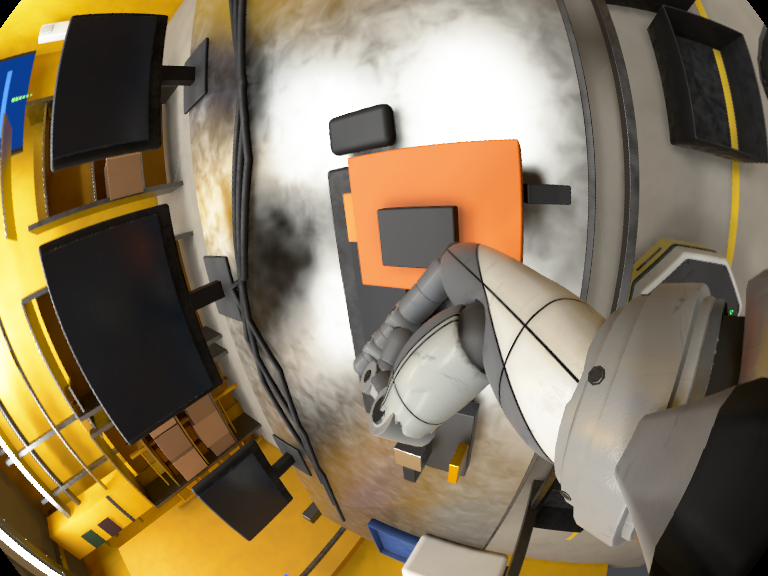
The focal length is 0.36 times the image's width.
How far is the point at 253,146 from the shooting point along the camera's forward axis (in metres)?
0.54

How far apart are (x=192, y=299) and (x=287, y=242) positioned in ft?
1.35

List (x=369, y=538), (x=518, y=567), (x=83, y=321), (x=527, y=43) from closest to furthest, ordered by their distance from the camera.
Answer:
(x=527, y=43)
(x=83, y=321)
(x=518, y=567)
(x=369, y=538)

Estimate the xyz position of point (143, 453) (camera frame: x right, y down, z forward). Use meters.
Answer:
(-3.080, 2.119, 2.169)

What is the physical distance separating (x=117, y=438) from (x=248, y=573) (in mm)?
2183

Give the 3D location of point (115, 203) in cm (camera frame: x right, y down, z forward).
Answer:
(-272.2, -85.7, 180.2)

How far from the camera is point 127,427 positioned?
0.49 m

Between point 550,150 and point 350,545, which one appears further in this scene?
point 350,545

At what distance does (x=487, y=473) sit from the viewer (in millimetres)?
540

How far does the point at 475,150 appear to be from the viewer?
0.22 m

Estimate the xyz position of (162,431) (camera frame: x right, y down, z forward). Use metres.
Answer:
(-2.498, 1.618, 2.152)

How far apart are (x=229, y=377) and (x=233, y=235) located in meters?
3.54

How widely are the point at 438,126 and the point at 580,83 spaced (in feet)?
0.76

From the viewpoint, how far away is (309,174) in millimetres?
491

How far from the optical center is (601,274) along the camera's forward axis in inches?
35.48

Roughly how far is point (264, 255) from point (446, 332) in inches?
25.60

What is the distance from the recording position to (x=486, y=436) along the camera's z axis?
19.73 inches

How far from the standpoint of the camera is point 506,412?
64 millimetres

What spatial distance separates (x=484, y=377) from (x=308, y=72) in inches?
22.54

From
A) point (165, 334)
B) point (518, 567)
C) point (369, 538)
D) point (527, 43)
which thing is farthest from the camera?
point (369, 538)

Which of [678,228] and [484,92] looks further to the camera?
[678,228]

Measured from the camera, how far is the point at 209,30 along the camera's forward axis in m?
0.48

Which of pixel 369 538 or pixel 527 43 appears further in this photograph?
pixel 369 538
